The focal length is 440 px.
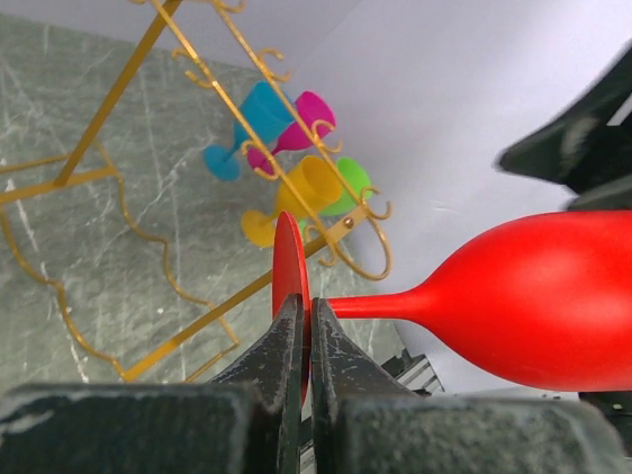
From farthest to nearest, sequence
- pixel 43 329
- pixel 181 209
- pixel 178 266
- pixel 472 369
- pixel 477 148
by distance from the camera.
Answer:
1. pixel 472 369
2. pixel 477 148
3. pixel 181 209
4. pixel 178 266
5. pixel 43 329

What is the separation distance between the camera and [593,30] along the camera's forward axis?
2.234ft

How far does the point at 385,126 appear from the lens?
92.2cm

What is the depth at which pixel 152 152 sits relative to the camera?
2.273 ft

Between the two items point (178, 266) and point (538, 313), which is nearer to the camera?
point (538, 313)

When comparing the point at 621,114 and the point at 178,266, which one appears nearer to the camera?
the point at 621,114

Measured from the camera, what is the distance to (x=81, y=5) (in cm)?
67.6

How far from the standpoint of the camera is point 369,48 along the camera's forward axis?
36.35 inches

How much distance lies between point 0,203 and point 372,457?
1.940ft

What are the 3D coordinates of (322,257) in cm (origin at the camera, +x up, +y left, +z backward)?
(-4.0, -1.2, -86.3)

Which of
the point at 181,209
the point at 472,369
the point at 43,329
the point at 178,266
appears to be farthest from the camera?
the point at 472,369

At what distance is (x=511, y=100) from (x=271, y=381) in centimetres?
81.3

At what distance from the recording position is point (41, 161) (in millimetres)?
557

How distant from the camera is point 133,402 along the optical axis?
3.5 cm

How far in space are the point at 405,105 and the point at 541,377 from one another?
2.586 feet

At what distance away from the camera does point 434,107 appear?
0.850 metres

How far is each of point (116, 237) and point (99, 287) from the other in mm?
78

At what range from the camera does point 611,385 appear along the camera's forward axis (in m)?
0.173

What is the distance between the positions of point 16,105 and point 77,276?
0.816ft

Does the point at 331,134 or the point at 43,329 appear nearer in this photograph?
the point at 43,329

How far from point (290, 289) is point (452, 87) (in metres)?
0.774

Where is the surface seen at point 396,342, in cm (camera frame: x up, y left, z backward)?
(-21.7, -16.5, -89.5)

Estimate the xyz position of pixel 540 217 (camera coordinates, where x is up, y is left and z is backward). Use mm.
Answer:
(8, -94, -184)
